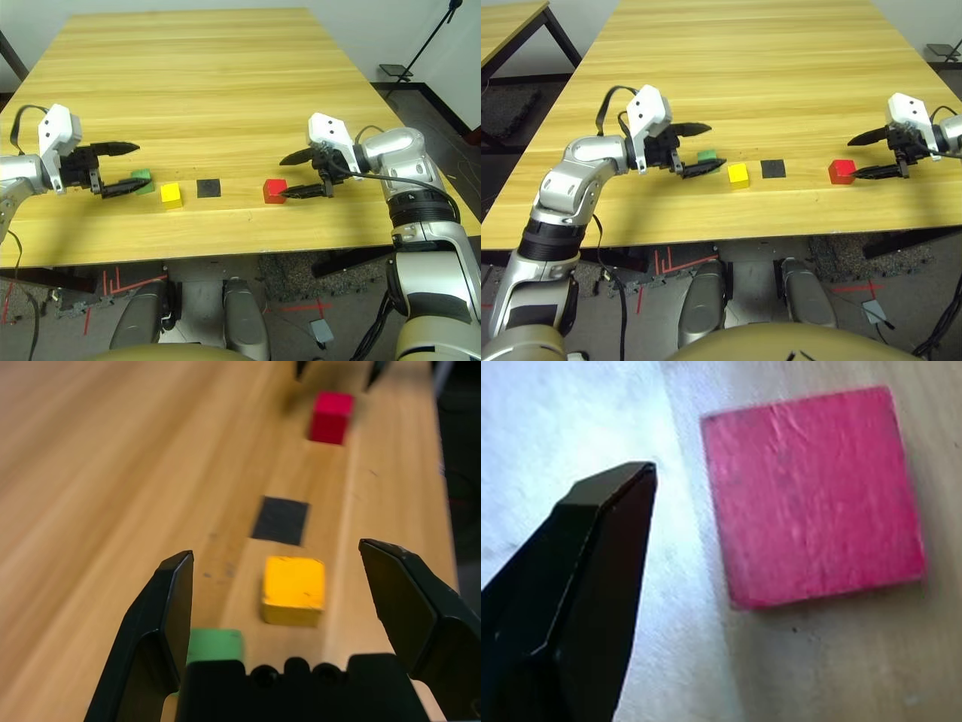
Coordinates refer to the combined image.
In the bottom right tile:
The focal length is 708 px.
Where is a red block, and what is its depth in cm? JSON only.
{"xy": [814, 497], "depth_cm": 14.1}
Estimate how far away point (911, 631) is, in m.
0.168
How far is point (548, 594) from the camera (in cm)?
8.5
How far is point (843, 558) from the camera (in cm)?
13.8
